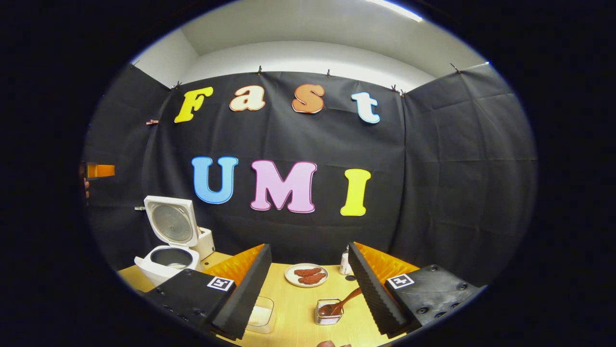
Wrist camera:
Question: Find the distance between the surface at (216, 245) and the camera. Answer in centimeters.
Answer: The surface at (216, 245) is at a depth of 78.4 cm.

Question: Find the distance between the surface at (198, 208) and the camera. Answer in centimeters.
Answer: The surface at (198, 208) is at a depth of 77.5 cm.

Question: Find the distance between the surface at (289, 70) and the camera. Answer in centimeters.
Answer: The surface at (289, 70) is at a depth of 94.6 cm.

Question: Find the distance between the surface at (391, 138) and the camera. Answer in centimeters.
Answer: The surface at (391, 138) is at a depth of 92.5 cm.

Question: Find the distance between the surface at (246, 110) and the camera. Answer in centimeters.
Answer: The surface at (246, 110) is at a depth of 84.3 cm.

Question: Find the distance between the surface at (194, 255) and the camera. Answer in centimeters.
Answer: The surface at (194, 255) is at a depth of 41.8 cm.

